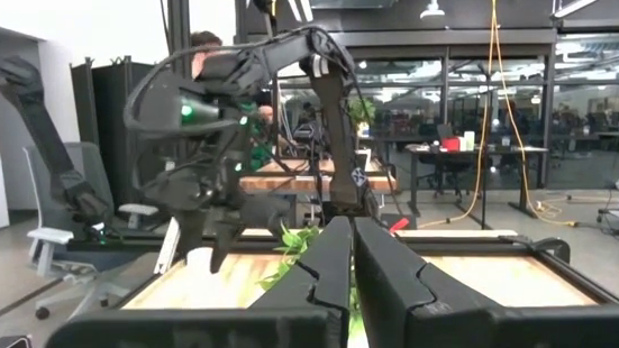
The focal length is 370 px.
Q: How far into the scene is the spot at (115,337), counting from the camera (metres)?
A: 0.03
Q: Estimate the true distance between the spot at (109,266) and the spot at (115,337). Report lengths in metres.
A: 2.33
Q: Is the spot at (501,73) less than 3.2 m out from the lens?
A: No
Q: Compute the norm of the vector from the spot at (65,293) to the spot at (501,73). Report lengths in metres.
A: 4.85
